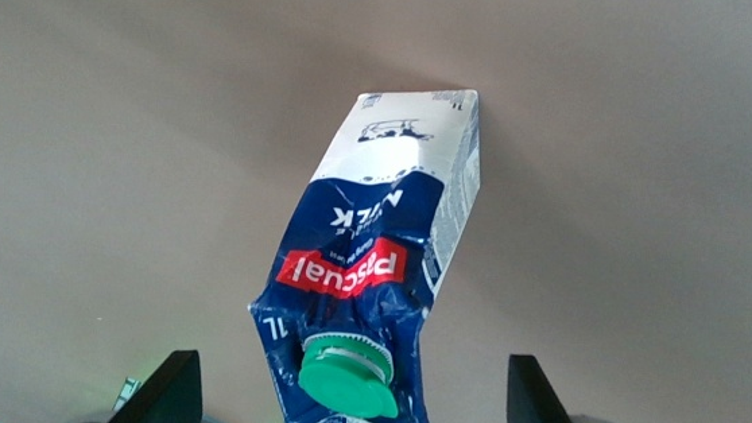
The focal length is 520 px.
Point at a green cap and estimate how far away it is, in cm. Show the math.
Position in the image: (347, 371)
Edge pixels: (302, 366), (389, 381)
Size in pixels = √((389 − 302)² + (381 − 366)²) = 88 px
Real size ≈ 2.8 cm
Distance from the camera = focal length × real size ÷ size in pixels = 520 × 2.8 ÷ 88 = 16.5 cm
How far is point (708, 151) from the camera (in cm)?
30.0
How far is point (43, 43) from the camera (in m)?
0.352
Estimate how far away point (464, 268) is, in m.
0.385
